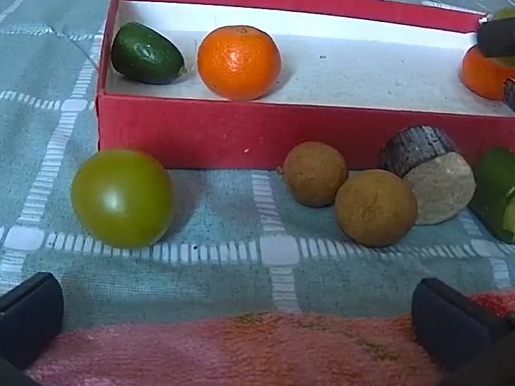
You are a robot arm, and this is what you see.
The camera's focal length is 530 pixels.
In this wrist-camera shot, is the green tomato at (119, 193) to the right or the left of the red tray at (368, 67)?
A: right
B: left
B
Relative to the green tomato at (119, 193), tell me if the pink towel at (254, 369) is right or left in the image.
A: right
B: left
A
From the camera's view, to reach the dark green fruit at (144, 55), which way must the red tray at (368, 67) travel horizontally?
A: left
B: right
A
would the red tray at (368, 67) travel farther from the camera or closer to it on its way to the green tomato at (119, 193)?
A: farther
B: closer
B
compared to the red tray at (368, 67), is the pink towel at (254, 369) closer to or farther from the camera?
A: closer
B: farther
A
